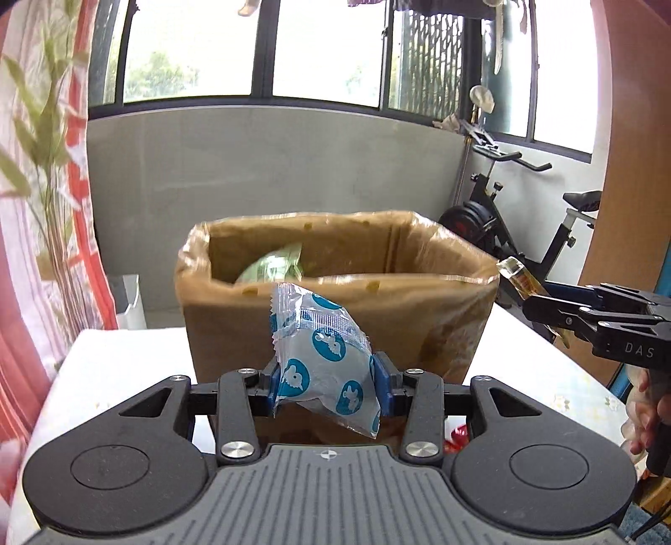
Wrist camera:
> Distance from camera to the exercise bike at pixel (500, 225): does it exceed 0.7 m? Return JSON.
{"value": true}
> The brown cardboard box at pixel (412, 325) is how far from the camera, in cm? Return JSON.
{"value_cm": 26.3}
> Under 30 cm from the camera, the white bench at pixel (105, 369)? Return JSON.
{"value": false}
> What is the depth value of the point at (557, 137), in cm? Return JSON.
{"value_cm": 137.1}
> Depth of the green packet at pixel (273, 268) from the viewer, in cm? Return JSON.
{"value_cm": 34.0}
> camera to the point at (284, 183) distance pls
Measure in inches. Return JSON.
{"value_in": 58.5}
